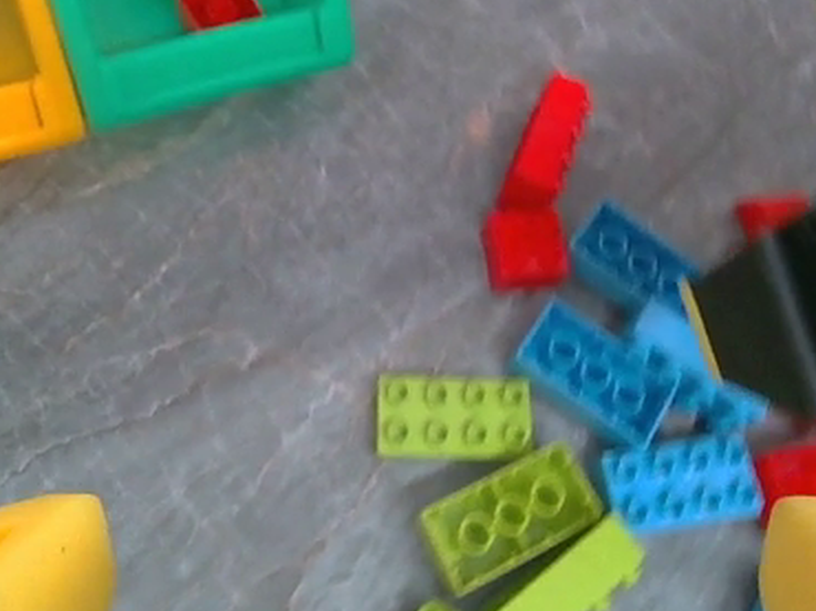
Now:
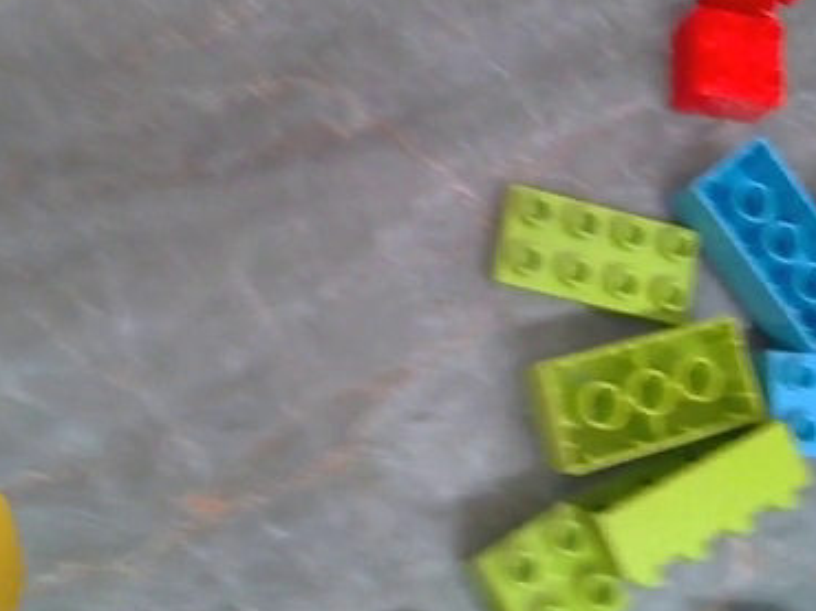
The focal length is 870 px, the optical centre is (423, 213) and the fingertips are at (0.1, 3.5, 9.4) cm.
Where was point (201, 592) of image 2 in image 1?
out of view
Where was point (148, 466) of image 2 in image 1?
out of view
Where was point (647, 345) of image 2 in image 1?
[502, 478]
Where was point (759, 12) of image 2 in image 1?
[539, 206]
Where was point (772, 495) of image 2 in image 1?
[623, 574]
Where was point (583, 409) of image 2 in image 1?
[463, 540]
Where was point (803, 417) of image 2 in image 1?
[638, 502]
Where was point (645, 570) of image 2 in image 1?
out of view
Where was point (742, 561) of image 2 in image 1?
out of view
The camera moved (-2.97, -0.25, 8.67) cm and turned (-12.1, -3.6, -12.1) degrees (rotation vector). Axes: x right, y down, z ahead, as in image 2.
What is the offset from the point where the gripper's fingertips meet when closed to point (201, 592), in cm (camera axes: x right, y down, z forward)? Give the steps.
Match in image 1: out of view, so can't triangulate
Depth ≈ 24.1 cm
Right of the camera = (x − centre x) × depth ÷ focal length = (201 − 423) × 24.1 ÷ 870 = -6.1 cm
Down from the camera = (y − centre y) × depth ÷ focal length = (592 − 213) × 24.1 ÷ 870 = 10.5 cm
Offset = (right, down, depth) − fingertips = (-6.1, 10.5, 24.1) − (0.1, 3.5, 9.4) = (-6.2, 7.0, 14.7) cm
Between the fingers? no
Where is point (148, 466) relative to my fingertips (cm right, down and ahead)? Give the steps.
Match in image 1: out of view, so can't triangulate
Depth ≈ 24.5 cm
Right of the camera = (x − centre x) × depth ÷ focal length = (148 − 423) × 24.5 ÷ 870 = -7.7 cm
Down from the camera = (y − centre y) × depth ÷ focal length = (466 − 213) × 24.5 ÷ 870 = 7.1 cm
Offset = (right, down, depth) − fingertips = (-7.7, 7.1, 24.5) − (0.1, 3.5, 9.4) = (-7.8, 3.6, 15.1) cm
Between the fingers? no
